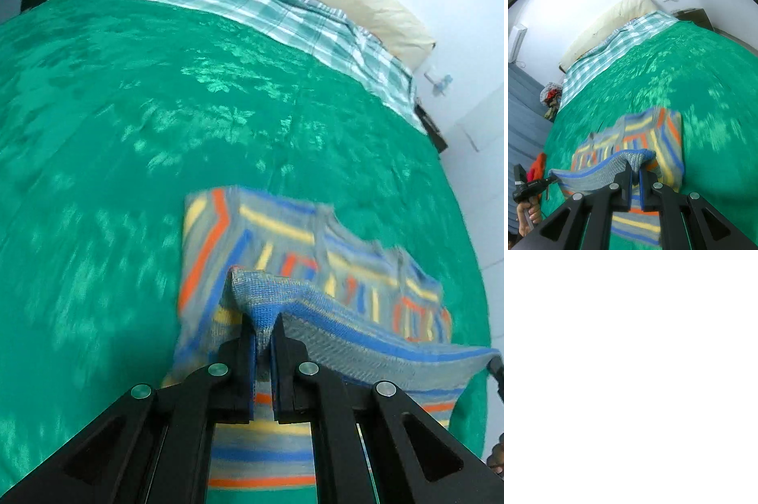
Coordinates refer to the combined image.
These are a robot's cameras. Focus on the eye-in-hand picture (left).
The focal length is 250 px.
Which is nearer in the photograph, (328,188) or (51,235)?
(51,235)

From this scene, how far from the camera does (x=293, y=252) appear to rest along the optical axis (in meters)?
0.24

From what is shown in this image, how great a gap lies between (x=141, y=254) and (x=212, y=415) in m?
0.16

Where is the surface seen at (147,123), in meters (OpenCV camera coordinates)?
(-0.121, -0.148, 0.242)

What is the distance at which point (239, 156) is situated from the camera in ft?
0.90

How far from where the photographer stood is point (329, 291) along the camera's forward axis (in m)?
0.24

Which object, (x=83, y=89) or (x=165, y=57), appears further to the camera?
(x=165, y=57)

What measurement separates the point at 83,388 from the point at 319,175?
0.35 meters

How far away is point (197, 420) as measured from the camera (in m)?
0.05

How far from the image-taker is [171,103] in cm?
27.0

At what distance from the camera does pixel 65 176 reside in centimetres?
18.1

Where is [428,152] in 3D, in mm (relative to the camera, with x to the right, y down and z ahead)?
(635, -362, 679)

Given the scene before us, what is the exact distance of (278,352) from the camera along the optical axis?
0.09 m

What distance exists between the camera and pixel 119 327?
0.528ft

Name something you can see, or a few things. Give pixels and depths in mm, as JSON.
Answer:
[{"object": "green bedspread", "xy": [101, 149], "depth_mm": 207}, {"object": "striped sweater", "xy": [304, 250], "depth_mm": 248}]

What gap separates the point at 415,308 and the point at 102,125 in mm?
462

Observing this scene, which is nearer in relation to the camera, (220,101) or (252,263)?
(252,263)

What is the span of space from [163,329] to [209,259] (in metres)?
0.07
